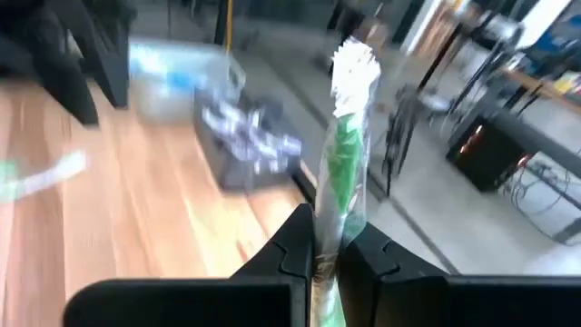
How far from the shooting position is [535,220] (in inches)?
97.02

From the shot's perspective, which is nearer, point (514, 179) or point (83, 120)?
point (83, 120)

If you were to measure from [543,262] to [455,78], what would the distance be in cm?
261.8

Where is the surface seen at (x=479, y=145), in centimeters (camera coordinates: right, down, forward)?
(155.0, -15.3, 248.4)

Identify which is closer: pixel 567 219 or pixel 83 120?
pixel 83 120

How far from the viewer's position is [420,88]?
3566mm

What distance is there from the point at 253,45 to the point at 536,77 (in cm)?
272.4

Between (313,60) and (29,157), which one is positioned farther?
(313,60)

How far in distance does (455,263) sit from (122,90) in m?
1.997

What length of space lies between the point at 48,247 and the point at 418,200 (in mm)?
2146

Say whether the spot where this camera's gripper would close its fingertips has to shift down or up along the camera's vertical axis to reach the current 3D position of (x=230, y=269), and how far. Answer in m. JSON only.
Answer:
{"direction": "down", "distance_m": 0.110}

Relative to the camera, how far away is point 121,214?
36.4 cm

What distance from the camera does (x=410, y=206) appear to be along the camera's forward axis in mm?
2037

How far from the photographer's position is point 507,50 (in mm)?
2678

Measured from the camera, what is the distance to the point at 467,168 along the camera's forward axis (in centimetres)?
257.6

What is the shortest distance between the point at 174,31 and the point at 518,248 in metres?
3.546

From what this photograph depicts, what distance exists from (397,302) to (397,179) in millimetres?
2306

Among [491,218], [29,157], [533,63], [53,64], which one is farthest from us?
[533,63]

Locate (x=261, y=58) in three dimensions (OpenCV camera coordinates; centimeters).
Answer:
(-37.9, -112.4, 314.0)

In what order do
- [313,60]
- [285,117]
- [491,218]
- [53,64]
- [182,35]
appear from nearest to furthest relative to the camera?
1. [53,64]
2. [285,117]
3. [491,218]
4. [182,35]
5. [313,60]

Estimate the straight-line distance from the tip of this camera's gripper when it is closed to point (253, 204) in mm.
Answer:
349

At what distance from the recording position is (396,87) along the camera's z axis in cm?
365.5

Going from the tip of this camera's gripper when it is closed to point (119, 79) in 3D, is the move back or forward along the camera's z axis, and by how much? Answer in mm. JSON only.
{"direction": "forward", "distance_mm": 98}

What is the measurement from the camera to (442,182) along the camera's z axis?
242.1cm

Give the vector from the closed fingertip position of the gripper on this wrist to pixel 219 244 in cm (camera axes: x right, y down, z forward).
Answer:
(-11.1, 8.6, 26.9)

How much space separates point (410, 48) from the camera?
4818mm

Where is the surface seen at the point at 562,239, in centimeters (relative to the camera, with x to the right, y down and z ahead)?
(214.5, 61.2, 236.0)
